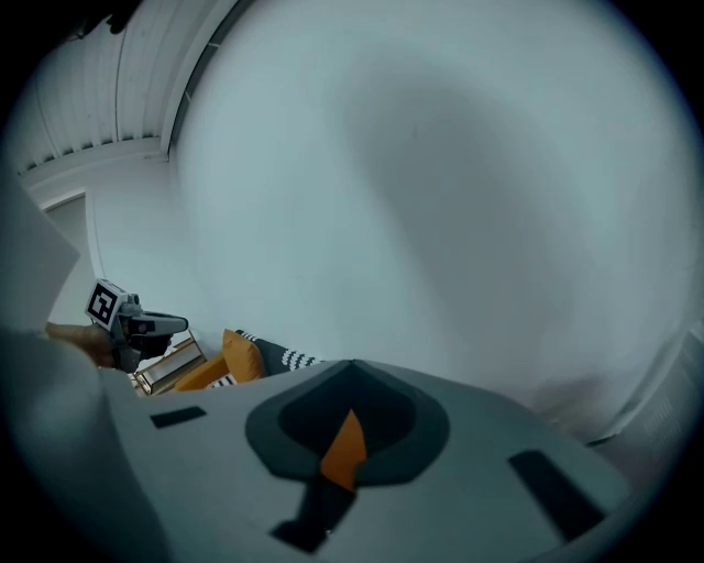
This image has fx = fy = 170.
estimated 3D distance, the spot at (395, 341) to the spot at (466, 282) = 23.9cm
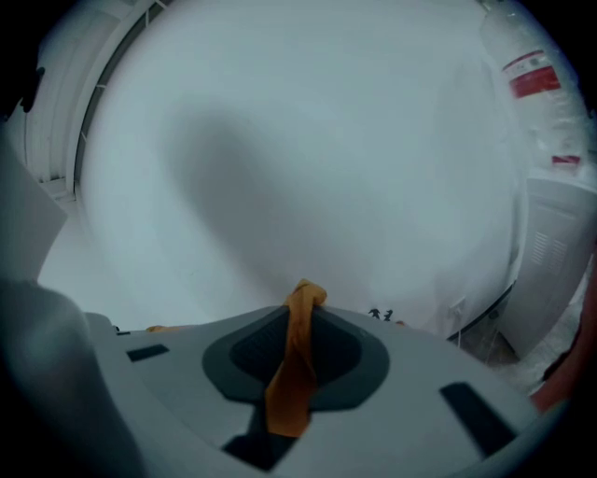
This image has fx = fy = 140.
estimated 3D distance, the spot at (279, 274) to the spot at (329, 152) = 32.5cm
